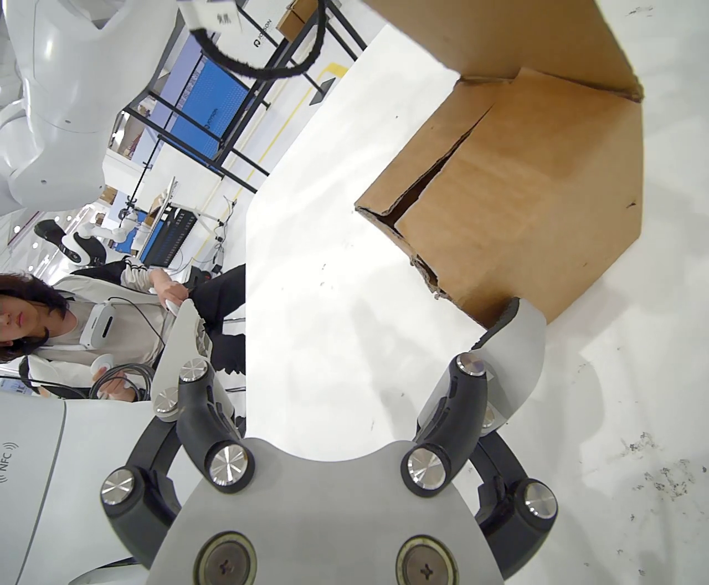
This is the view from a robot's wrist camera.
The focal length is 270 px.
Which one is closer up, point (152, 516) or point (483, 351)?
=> point (152, 516)
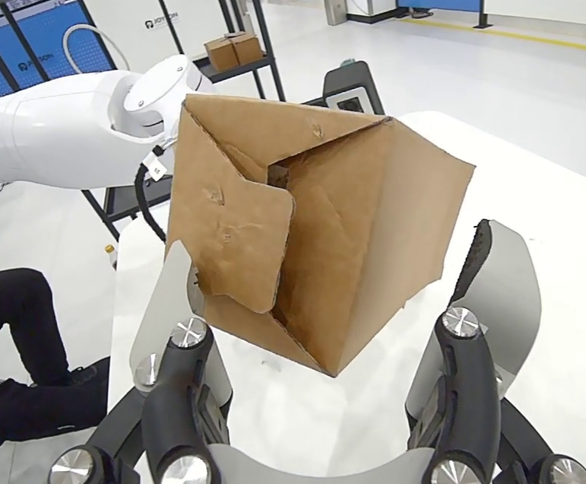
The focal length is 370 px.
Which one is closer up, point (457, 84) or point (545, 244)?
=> point (545, 244)
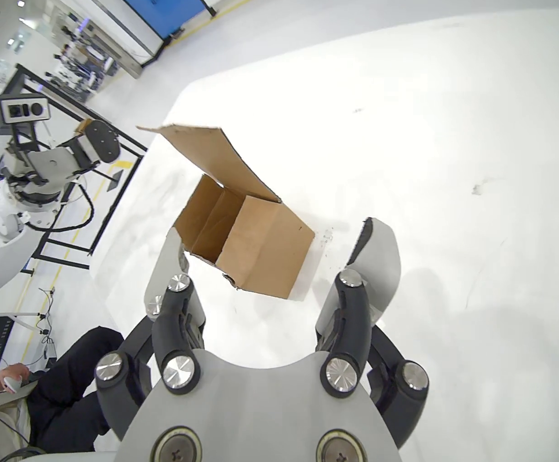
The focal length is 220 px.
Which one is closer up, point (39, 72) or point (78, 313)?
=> point (78, 313)
